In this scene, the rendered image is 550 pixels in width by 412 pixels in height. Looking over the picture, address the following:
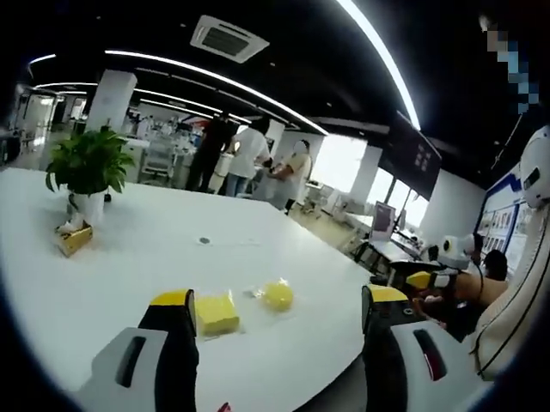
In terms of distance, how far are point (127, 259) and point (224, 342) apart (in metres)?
0.345

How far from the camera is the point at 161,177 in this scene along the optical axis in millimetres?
2776

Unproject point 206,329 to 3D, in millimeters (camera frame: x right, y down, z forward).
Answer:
(-145, 248, 285)

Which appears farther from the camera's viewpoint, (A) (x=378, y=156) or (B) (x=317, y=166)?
(B) (x=317, y=166)

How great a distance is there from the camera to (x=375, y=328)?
6.1cm

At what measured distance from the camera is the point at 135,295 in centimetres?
27.9

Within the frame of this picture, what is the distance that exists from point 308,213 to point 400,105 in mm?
3625

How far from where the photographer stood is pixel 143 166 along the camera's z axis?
2.430 m

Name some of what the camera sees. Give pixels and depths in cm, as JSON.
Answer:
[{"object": "white desk", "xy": [129, 257], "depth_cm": 37.2}, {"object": "rounder block", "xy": [277, 297], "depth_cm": 43.0}, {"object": "square block", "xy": [216, 313], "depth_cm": 31.0}]

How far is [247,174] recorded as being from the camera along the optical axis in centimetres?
250.8

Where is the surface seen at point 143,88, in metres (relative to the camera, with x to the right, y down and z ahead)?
(-4.183, -3.653, 3.570)

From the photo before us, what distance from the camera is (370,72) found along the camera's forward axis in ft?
6.313

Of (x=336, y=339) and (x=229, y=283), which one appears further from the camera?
(x=229, y=283)

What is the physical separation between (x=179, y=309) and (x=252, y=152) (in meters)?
2.513

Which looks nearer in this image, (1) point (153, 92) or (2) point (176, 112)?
(1) point (153, 92)

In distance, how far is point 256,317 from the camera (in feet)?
1.263

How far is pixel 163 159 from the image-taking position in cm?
264.0

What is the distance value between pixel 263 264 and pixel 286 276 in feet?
0.308
